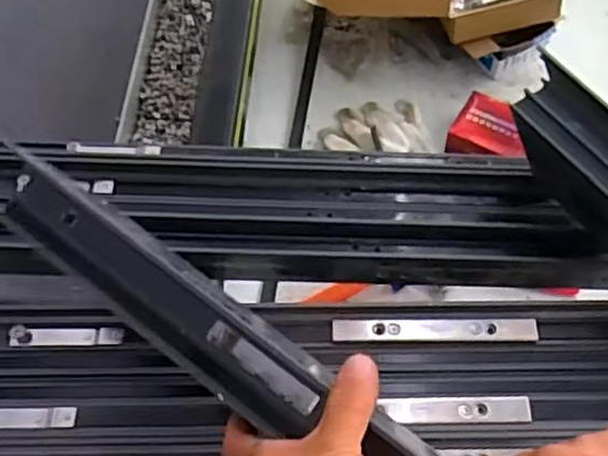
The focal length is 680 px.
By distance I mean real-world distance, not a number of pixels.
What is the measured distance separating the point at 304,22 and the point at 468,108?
301 mm

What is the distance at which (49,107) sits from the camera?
8.094ft

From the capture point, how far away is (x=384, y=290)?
86.2 cm

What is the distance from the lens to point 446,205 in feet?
2.002

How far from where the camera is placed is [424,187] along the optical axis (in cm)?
62.0

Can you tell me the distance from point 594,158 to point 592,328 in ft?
0.446

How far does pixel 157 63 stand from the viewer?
87.9 centimetres

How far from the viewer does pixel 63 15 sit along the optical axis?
2466mm

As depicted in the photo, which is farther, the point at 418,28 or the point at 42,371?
the point at 418,28

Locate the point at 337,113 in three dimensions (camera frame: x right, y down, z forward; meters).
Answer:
(0.051, -0.166, 1.003)

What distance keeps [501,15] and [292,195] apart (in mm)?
527

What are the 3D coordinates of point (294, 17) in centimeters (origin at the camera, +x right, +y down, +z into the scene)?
(-1.3, -32.5, 107.6)

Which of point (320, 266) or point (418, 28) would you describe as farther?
point (418, 28)

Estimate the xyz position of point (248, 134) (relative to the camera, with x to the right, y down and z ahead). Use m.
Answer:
(-0.077, -0.134, 1.000)

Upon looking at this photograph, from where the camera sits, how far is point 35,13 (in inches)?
96.24

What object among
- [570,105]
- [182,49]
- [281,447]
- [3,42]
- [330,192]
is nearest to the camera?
[281,447]

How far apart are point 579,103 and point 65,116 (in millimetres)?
2227

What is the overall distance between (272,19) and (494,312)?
712 mm

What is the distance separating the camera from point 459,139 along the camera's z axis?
0.916 meters

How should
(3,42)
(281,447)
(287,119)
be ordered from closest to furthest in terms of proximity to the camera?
1. (281,447)
2. (287,119)
3. (3,42)

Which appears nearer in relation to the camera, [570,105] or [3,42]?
[570,105]

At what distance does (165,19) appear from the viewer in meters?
0.912

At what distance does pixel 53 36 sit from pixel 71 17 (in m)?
0.087
